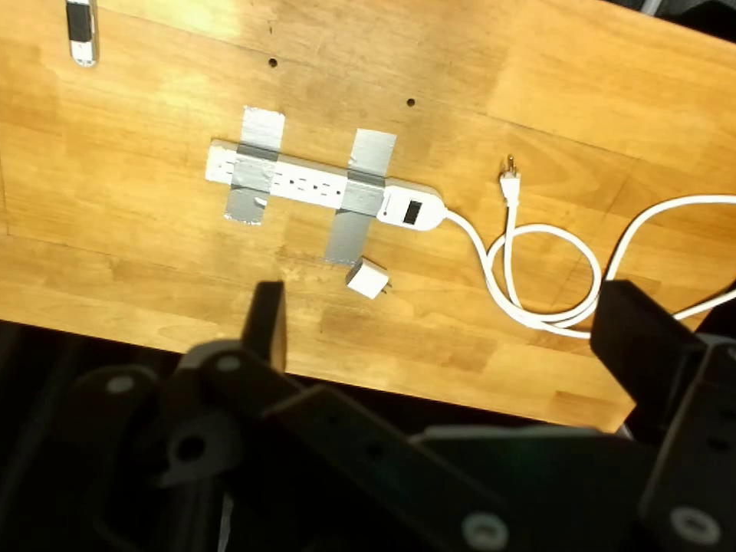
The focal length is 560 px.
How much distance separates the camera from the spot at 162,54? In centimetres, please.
62.2 cm
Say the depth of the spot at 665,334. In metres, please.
0.131 m
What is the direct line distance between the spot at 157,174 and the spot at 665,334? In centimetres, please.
66.9 cm
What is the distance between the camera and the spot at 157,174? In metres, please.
0.695 m
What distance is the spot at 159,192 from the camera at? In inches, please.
27.9 in
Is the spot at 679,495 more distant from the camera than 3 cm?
Yes
